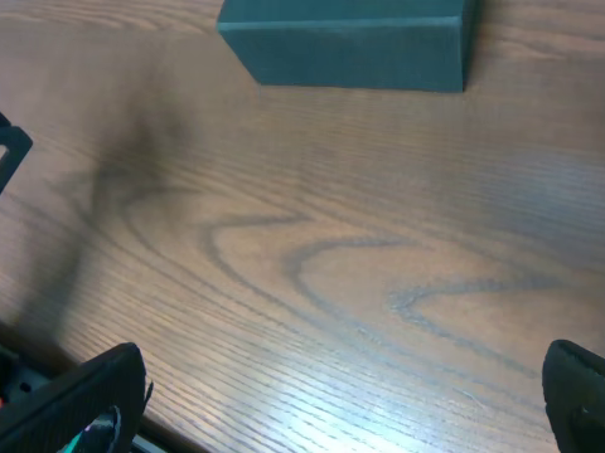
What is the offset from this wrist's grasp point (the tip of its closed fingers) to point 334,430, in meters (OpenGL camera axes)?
(0.015, -0.113, -0.198)

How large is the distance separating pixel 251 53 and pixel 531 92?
239 millimetres

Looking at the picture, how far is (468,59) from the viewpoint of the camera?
0.339m

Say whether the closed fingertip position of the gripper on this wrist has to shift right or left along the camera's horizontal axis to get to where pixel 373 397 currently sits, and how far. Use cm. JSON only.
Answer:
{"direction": "right", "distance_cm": 4.3}

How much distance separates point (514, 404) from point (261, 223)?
0.240 meters

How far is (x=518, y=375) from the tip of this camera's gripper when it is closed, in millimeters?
220

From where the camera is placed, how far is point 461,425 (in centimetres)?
26.1

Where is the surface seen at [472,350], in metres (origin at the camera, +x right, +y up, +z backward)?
(0.117, -0.086, -0.272)

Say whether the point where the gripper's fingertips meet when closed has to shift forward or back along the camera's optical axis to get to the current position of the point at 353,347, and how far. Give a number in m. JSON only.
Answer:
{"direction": "forward", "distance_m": 0.210}

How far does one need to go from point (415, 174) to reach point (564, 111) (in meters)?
0.122

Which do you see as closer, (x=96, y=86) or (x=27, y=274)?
(x=27, y=274)

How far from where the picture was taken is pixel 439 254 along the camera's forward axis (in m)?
0.300

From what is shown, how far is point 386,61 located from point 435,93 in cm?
5.5

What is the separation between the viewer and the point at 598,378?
2.80 inches

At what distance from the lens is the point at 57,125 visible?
524mm

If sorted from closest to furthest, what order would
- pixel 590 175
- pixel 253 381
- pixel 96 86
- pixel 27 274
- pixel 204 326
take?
pixel 590 175 < pixel 253 381 < pixel 204 326 < pixel 27 274 < pixel 96 86

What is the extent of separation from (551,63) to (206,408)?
39.3 cm

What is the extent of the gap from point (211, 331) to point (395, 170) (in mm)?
206

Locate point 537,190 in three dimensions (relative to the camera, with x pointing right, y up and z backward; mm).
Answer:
(173, 26, -286)

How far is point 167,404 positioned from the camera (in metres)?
0.350

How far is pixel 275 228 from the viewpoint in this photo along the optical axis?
36.2 centimetres

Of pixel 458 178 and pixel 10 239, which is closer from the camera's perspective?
pixel 458 178

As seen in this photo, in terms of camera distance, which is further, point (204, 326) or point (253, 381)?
point (204, 326)

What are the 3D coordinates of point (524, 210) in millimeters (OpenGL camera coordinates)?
(163, 12, -285)

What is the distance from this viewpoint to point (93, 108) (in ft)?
1.664

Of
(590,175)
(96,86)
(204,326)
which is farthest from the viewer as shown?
(96,86)

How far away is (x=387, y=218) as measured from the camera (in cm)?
32.5
